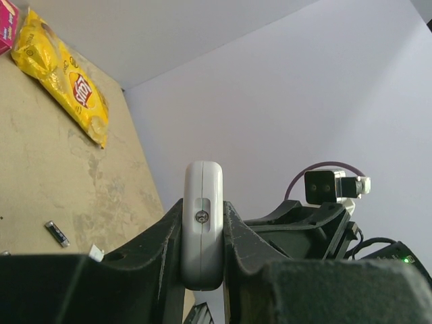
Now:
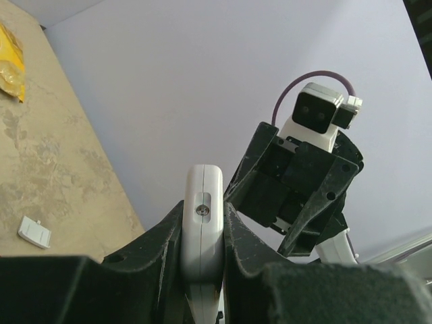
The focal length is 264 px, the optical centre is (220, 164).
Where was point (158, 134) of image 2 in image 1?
hidden
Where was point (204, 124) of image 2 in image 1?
[251, 175]
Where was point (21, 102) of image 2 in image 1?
[102, 148]
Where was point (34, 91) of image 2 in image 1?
[111, 140]
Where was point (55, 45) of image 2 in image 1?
[129, 103]
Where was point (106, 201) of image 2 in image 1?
hidden
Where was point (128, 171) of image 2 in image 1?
hidden
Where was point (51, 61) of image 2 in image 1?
[126, 116]
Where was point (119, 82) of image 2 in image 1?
[178, 135]
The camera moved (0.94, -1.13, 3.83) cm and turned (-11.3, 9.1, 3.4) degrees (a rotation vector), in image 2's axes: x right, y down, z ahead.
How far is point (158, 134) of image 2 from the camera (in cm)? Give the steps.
Match in image 1: hidden, so can't triangulate
Depth: about 75.4 cm
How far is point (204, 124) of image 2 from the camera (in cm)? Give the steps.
Match in image 1: (251, 175)
Lens distortion: small
Corrected for the turn = (251, 175) rotated by (11.3, -9.1, -3.4) degrees = (208, 122)
Parallax in x = 208 - 204 = 4 px, too small to triangulate
Depth: about 75.3 cm
